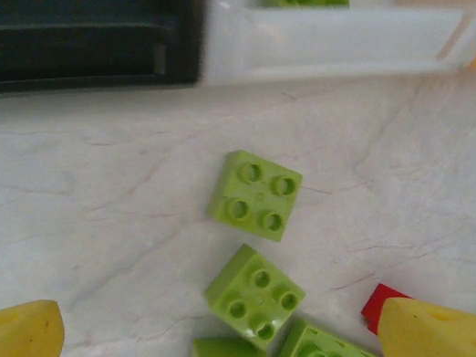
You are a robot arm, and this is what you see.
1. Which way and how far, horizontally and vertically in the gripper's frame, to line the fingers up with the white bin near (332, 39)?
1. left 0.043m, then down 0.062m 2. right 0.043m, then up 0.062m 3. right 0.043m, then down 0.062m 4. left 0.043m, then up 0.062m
2. right 0.043m, then up 0.062m
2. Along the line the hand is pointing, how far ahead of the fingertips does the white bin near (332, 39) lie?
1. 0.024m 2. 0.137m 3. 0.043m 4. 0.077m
4. 0.077m
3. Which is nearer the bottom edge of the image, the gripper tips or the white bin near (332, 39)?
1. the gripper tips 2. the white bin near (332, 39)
1. the gripper tips
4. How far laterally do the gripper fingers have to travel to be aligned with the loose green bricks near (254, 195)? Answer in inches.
Right 0.6in.
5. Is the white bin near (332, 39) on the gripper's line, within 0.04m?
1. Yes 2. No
2. No
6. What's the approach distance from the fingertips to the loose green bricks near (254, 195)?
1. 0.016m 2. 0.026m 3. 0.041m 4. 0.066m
4. 0.066m
